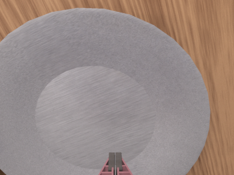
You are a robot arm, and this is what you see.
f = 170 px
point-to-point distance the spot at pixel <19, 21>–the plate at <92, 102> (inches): 4
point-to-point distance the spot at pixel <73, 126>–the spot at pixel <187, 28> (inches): 6
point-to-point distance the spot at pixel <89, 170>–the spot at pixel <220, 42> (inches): 9
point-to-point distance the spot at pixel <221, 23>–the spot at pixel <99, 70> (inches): 5
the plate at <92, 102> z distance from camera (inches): 7
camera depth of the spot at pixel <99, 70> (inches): 7
